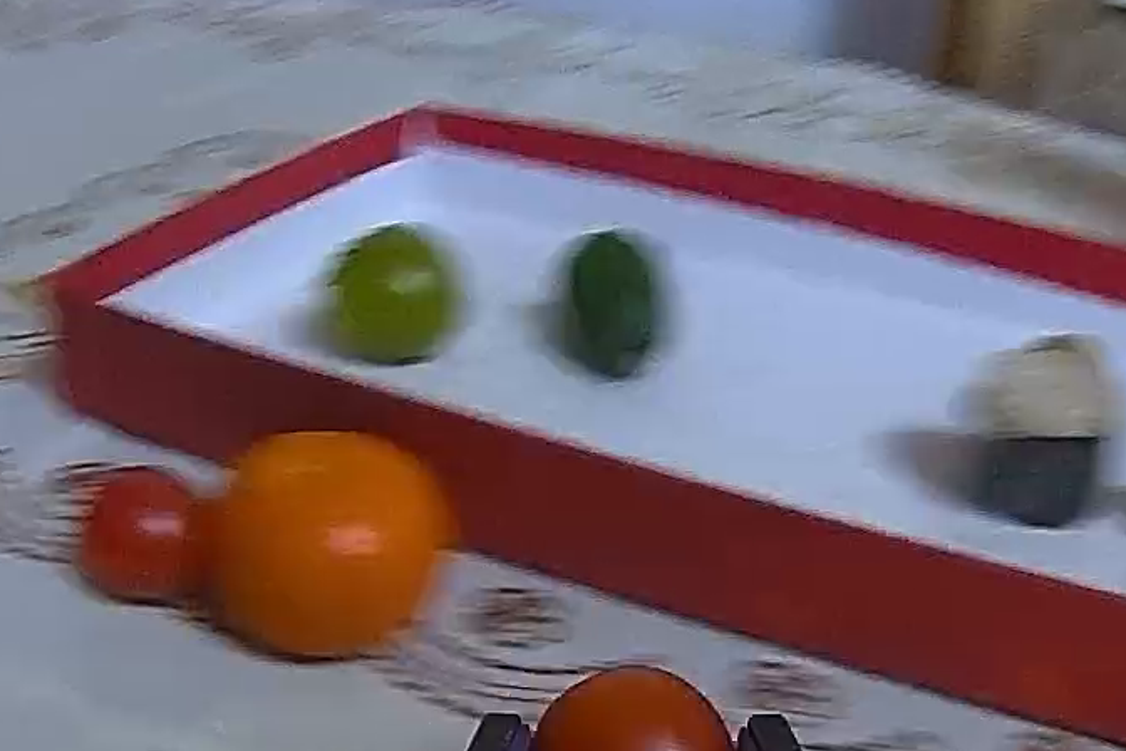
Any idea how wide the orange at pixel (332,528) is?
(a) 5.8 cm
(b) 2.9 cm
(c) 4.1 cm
c

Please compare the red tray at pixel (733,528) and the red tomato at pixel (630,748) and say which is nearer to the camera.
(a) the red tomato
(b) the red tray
a

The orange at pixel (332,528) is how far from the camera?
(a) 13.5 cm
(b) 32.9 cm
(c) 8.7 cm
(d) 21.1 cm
d

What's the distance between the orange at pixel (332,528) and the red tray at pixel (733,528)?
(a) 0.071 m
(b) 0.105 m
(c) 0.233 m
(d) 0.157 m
a

